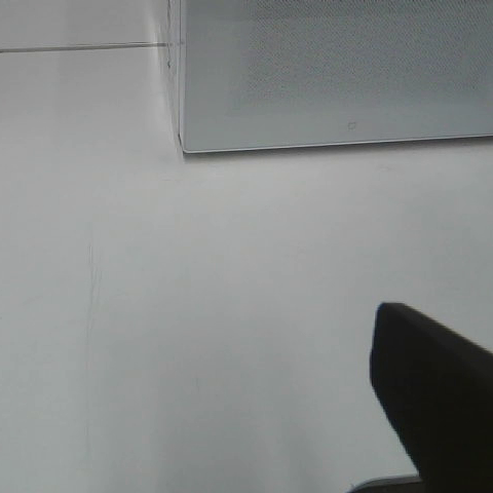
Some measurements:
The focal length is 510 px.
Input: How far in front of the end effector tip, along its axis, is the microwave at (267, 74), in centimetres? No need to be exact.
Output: 38 centimetres
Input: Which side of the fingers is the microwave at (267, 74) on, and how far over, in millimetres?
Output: 93 millimetres to the right
